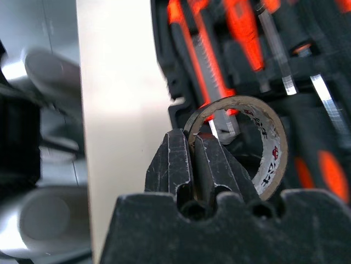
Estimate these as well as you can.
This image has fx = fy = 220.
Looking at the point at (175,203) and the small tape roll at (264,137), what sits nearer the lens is the point at (175,203).
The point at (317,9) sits 178 millimetres from the camera.
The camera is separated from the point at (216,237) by 50 millimetres.
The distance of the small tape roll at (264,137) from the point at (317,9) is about 126 millimetres.
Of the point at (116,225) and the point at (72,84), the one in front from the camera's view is the point at (116,225).
